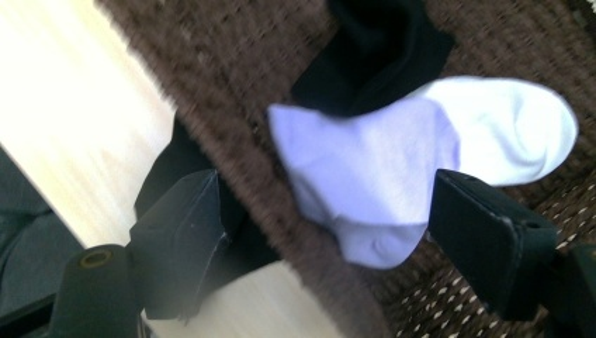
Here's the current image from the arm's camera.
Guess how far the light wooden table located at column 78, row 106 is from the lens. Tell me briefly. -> Roughly 10.1in from the viewpoint.
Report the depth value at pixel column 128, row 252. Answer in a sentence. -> That's 2.6in.
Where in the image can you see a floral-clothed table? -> I can't see the floral-clothed table here.
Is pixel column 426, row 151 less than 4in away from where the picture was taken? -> no
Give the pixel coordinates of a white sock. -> column 392, row 154
